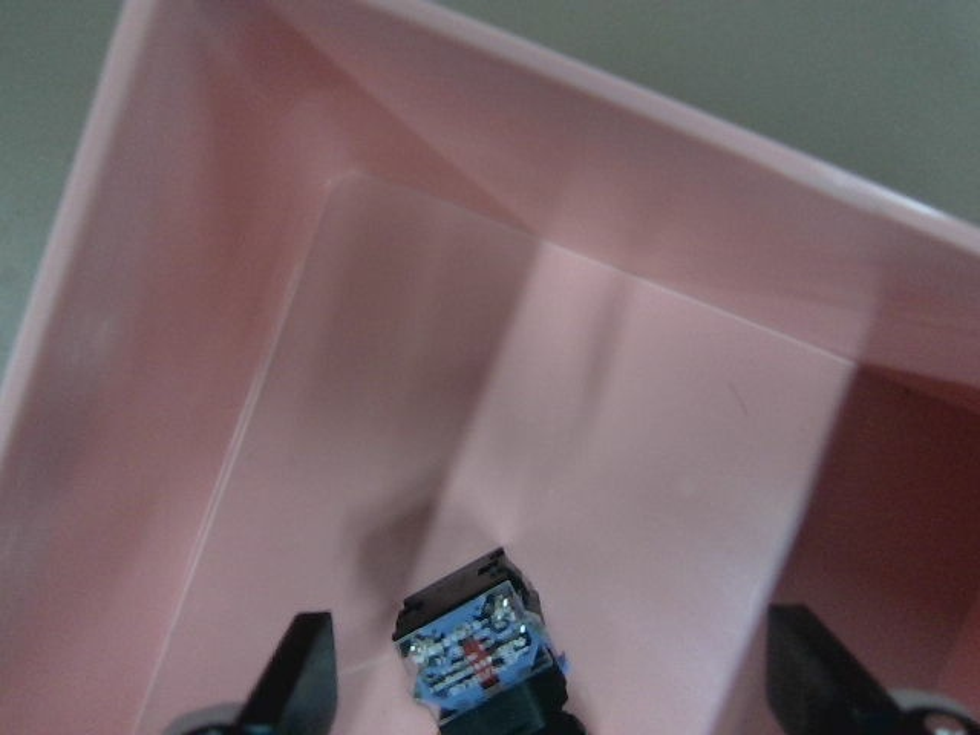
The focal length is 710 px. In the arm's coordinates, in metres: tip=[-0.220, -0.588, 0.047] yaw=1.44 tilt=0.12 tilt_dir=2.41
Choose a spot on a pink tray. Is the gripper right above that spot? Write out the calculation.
Pink tray: at (406, 294)
Spot straight below the gripper: (534, 593)
Offset right in the picture ≈ -0.032 m
Offset up in the picture ≈ 0.079 m
Picture right, in the arm's axes = (cos(yaw), sin(yaw)) = (cos(1.44), sin(1.44)) = (0.130, 0.991)
Picture up, in the arm's axes = (-sin(yaw), cos(yaw)) = (-0.991, 0.130)
Move = offset right · picture right + offset up · picture up = -0.032 · (0.130, 0.991) + 0.079 · (-0.991, 0.130) = (-0.082, -0.021) m
New position = tip + move = (-0.220, -0.588) + (-0.082, -0.021) = (-0.302, -0.609) m
Distance to move = √((-0.082)² + (-0.021)²) = 0.085 m
Lined up (within 0.02 m)? 0.085 ≥ 0.02, so no
